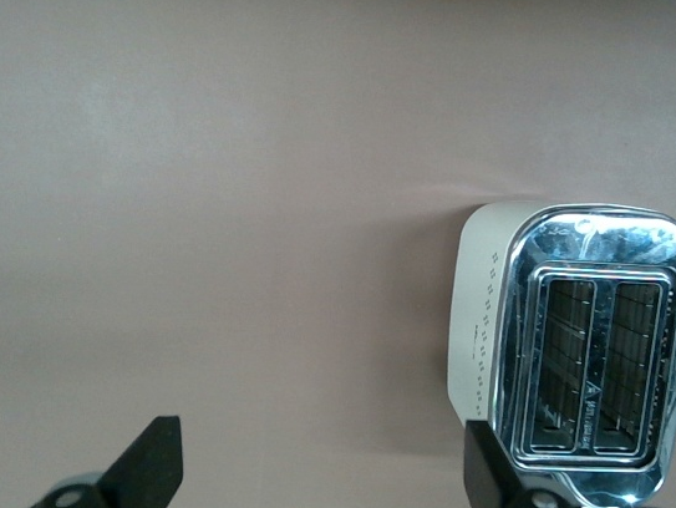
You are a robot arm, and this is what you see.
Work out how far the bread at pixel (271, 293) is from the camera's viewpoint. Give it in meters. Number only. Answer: no bread visible
